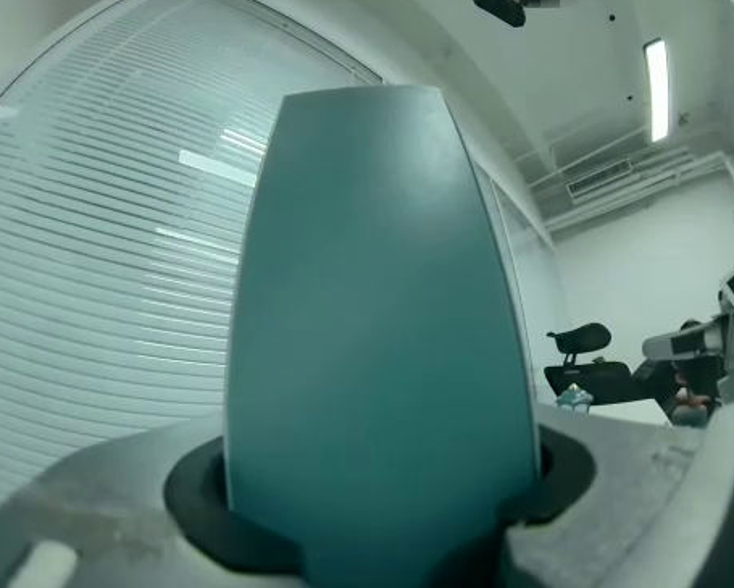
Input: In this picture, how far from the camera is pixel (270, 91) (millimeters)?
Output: 563 mm
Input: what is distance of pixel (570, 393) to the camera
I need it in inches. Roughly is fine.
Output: 15 in
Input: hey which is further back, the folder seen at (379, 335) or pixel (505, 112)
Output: Pixel (505, 112)
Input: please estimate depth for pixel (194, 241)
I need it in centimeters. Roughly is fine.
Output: 39 cm
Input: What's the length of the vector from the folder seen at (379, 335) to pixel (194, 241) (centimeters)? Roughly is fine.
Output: 47 cm
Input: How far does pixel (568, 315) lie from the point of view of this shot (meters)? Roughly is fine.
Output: 2.54 m
